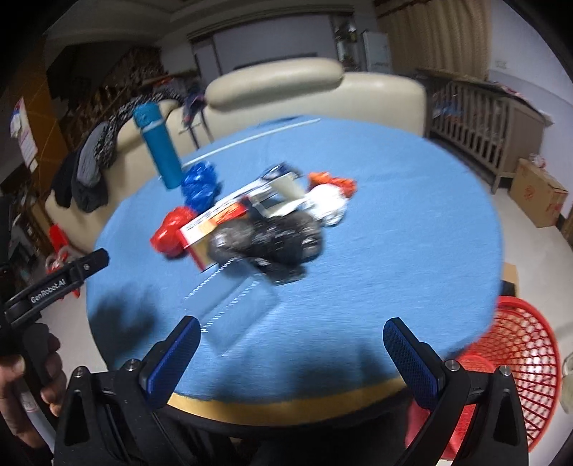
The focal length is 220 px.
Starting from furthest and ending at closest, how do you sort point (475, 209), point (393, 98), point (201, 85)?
point (201, 85), point (393, 98), point (475, 209)

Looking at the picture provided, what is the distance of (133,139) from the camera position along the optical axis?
696 millimetres

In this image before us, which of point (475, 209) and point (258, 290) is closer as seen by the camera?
point (258, 290)

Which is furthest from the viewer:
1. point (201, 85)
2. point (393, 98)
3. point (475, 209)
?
point (201, 85)

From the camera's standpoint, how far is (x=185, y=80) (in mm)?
2559

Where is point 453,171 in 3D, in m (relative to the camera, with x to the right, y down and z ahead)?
(0.338, -0.168, 0.338)

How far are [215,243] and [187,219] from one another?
0.328ft

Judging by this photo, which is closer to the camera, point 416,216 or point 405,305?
point 405,305

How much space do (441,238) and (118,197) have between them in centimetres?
137.8

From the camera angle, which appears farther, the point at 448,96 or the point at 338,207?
the point at 448,96

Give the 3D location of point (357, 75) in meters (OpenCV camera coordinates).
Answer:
(0.267, -0.705, 0.633)

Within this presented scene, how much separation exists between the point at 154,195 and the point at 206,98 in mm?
482

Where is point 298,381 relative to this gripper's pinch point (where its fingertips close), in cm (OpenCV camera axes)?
(0.6, 6.5, 2.3)

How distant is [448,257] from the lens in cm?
20.5

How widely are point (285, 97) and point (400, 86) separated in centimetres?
46.4

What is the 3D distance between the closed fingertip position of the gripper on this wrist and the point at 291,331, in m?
0.065

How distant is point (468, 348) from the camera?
0.133 metres

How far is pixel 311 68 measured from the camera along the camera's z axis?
0.579 metres

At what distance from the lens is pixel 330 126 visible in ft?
2.093

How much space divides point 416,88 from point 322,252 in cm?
89.7

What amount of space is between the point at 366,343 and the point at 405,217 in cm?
18.2

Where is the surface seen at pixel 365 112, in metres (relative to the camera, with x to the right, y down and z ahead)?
(0.291, -0.541, 0.687)

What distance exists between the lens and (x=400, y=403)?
122 mm

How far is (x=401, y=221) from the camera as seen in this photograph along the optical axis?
0.259 m

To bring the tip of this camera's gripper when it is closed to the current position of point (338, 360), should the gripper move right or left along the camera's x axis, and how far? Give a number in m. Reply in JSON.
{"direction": "right", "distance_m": 0.038}

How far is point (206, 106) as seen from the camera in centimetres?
68.8

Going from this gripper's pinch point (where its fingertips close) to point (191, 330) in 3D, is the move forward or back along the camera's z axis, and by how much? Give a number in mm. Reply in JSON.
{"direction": "back", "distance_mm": 34}
